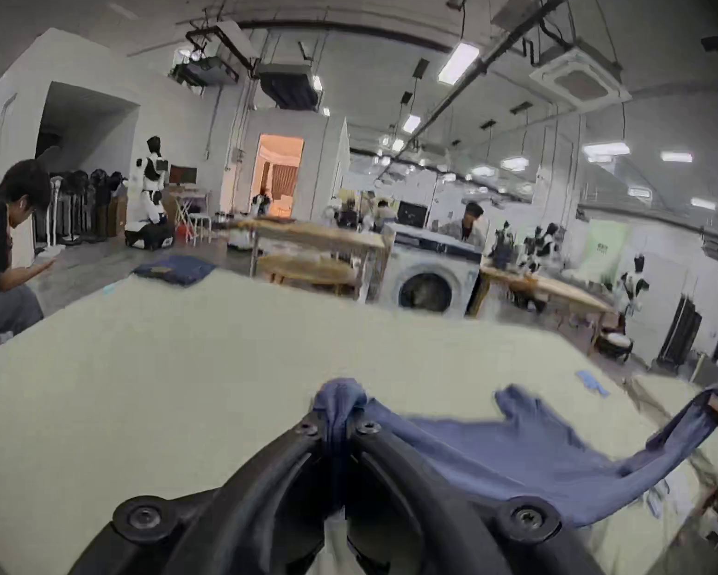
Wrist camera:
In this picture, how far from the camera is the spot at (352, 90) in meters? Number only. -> 7.20
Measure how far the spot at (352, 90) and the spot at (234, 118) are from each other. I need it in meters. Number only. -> 4.52
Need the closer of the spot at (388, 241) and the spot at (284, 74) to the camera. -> spot at (388, 241)
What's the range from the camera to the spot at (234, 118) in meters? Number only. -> 4.68
